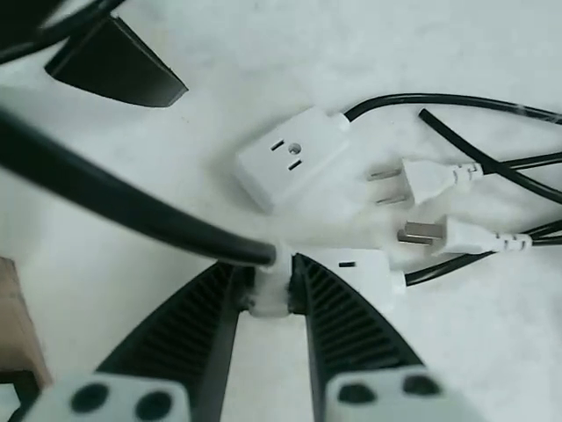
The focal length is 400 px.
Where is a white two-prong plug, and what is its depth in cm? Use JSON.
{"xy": [268, 300], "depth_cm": 12.3}
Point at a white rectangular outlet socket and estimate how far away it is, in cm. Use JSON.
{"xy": [290, 158], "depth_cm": 17.3}
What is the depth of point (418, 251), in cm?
18.6
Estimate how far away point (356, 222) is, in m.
0.189
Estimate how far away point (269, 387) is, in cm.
16.6
